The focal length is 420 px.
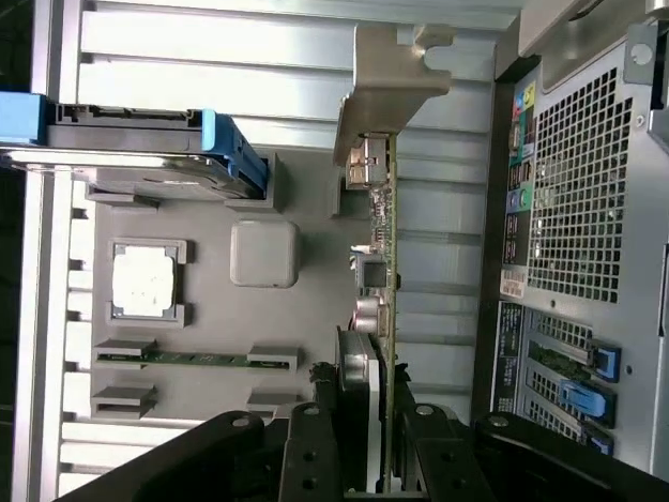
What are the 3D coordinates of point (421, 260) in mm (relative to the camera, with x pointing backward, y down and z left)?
(-327, 8, -67)

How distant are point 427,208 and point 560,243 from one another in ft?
0.356

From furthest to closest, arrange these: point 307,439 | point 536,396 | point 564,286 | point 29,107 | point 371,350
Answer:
point 536,396, point 564,286, point 29,107, point 371,350, point 307,439

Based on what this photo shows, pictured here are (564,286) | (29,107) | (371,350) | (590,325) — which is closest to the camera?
(371,350)

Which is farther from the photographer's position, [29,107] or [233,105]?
[233,105]

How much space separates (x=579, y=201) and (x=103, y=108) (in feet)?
0.752

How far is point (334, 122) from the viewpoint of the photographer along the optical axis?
0.325 meters

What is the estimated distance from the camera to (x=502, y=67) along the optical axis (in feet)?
0.977

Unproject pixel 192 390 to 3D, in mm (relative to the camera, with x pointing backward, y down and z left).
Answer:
(-322, 107, 110)

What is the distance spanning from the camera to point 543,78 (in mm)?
269

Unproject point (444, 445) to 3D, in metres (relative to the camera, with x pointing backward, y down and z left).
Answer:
(-0.088, 0.041, -0.023)

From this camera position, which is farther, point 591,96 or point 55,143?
point 591,96

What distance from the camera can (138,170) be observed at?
0.598 ft

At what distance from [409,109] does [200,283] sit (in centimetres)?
24.8

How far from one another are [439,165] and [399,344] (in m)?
0.142

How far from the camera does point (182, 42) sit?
1.058 feet

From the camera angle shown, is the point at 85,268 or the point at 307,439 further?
the point at 85,268

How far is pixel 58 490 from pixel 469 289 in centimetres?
36.3

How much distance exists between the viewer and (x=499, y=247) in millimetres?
310

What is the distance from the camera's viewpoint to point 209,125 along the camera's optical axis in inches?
6.33

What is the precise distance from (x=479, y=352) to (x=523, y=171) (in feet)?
0.441

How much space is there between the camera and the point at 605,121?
201mm

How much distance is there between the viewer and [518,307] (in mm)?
310
